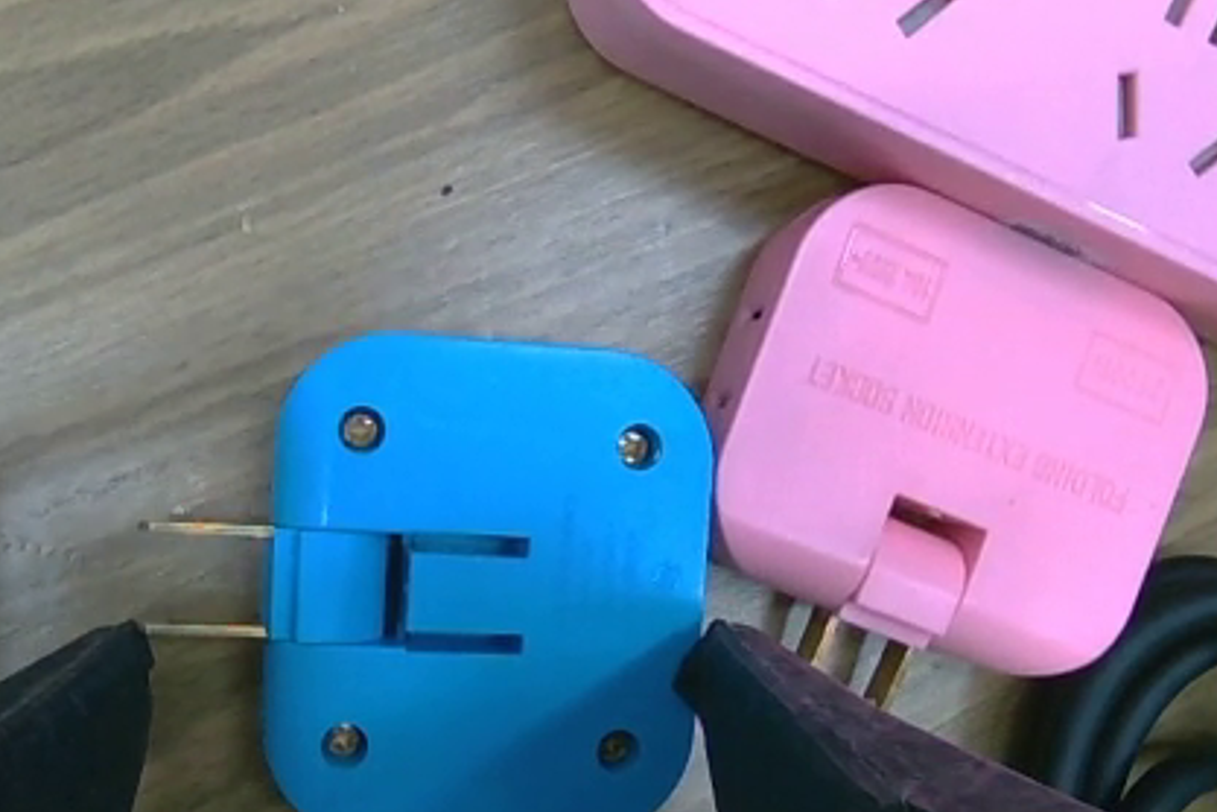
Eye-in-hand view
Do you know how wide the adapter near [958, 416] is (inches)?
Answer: 2.6
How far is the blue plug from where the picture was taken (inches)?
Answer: 5.6
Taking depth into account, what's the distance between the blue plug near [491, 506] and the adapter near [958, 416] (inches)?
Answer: 2.5
